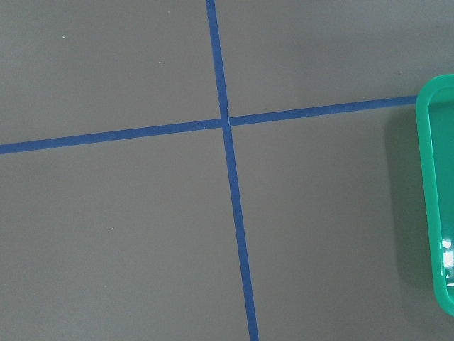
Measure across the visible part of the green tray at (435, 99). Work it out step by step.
Actual size ~ 22.6 cm
Edge pixels: (434, 78), (434, 291)
Size in pixels = 291 - 78 = 213 px
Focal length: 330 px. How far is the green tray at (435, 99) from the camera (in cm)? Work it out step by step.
Distance = focal length * actual size / size in pixels = 330 * 22.6 / 213 = 35.0 cm
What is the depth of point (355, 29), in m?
0.38
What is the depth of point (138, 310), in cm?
36.5
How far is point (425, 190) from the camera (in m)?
0.35
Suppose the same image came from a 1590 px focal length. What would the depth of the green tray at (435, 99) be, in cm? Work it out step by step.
Distance = focal length * actual size / size in pixels = 1590 * 22.6 / 213 = 168.7 cm
